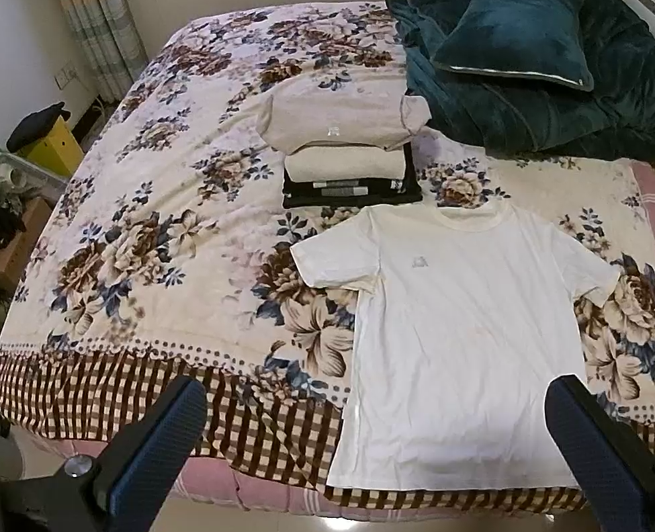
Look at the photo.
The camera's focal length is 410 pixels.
**So how far away from us is the tee at pixel (464,338) in this picture? (in inches) A rough figure will do. If something is missing from the image, reply 'can't see it'.**
29

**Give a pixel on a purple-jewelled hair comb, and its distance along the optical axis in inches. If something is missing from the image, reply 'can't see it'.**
can't see it

**Estimate depth: the bed at pixel (155,230). (in inches) A rough figure will do. If something is missing from the image, reply 'can't see it'.**
38

